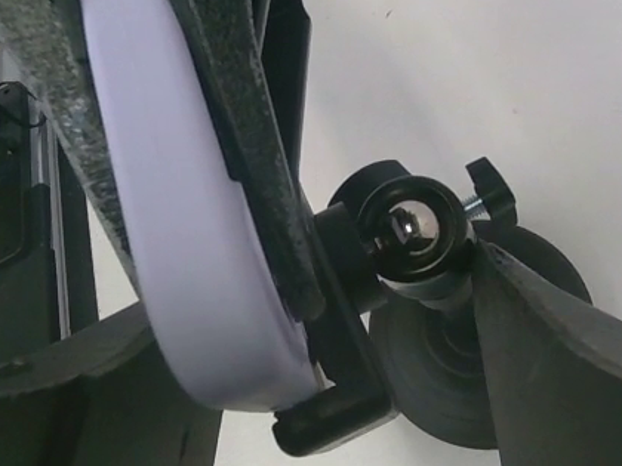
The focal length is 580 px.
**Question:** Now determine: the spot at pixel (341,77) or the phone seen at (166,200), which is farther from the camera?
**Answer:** spot at pixel (341,77)

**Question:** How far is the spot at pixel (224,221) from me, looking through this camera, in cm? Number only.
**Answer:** 6.7

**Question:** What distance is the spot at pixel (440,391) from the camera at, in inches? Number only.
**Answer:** 11.2

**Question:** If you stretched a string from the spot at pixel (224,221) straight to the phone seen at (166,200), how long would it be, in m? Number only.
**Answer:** 0.007

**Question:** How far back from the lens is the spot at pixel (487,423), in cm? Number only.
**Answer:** 27.0

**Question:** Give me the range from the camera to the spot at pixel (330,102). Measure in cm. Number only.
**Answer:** 40.7

